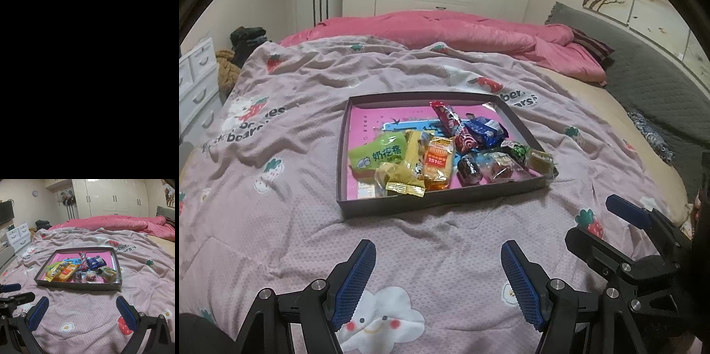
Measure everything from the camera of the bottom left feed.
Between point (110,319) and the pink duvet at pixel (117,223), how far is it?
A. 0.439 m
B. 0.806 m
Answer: B
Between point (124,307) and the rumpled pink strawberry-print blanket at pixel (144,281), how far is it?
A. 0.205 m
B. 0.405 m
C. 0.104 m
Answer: A
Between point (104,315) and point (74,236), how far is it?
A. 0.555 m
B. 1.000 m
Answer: A
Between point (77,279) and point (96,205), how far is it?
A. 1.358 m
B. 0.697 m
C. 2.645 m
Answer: C
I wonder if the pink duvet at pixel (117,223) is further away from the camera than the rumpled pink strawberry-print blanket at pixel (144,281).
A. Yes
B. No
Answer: A
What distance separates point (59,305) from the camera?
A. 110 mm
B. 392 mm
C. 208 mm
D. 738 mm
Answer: C
